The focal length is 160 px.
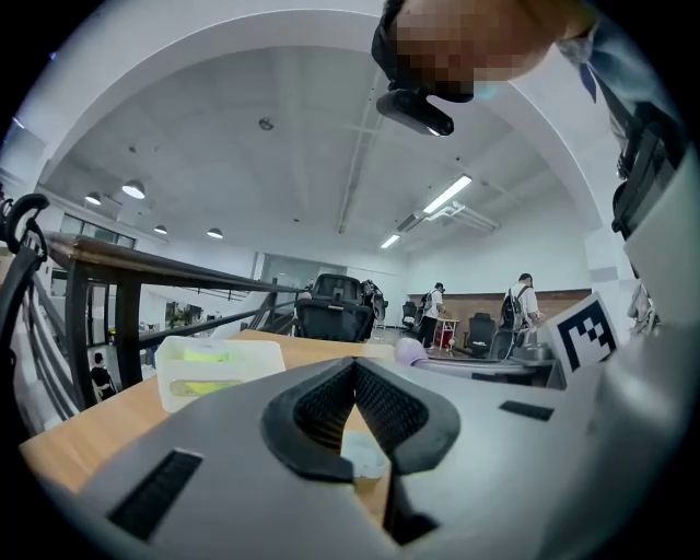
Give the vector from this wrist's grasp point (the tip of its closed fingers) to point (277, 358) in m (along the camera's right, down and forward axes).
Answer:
(-0.169, 0.126, 0.218)

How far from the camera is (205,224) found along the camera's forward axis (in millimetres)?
4870

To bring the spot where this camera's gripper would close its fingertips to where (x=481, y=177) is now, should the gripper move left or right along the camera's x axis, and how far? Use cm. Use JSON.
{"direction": "right", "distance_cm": 198.6}

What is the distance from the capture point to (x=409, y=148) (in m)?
2.17

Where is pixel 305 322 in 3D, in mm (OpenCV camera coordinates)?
(-305, 307, 1099)

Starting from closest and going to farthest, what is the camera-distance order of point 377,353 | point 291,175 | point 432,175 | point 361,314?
point 377,353, point 361,314, point 432,175, point 291,175

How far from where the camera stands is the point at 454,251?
406.5 cm

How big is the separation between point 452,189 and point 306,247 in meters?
4.61

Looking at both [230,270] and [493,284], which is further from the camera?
[230,270]

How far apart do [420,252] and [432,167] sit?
363.0cm

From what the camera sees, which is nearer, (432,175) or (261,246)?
(432,175)

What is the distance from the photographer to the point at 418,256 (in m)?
5.87

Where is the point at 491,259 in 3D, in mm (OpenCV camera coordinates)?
(3016, -385, 2867)

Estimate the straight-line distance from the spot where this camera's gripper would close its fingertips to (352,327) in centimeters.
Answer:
107.3

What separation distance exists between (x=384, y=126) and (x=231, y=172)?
370.1 centimetres

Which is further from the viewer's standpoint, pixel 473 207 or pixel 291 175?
pixel 291 175

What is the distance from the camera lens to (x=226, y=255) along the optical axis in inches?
202.47

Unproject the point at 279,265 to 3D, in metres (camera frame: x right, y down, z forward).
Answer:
(-2.523, -0.454, 5.643)

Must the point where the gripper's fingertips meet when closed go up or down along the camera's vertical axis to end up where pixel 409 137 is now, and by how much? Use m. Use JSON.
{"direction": "up", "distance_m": 2.180}

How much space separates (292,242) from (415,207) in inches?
158.75

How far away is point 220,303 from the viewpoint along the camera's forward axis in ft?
17.96

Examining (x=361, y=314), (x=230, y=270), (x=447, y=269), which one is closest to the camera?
(x=361, y=314)

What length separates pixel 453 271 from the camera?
4054 mm

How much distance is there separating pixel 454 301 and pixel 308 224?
16.901 feet

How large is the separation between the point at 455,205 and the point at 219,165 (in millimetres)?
5179

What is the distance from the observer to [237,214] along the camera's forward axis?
16.870 feet

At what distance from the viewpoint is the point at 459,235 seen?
389.8cm
